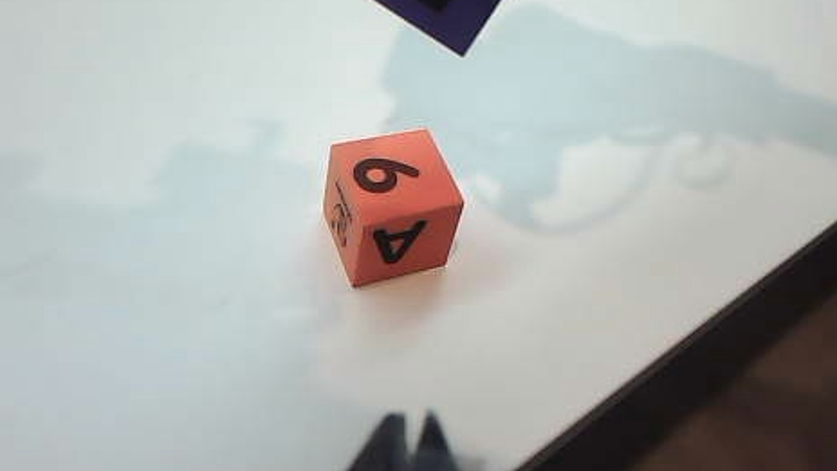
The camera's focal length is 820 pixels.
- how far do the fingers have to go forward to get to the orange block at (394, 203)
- 24.7 centimetres
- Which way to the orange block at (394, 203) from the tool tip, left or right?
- left
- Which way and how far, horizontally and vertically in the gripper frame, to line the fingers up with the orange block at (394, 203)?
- 3.8 centimetres left / 13.8 centimetres down
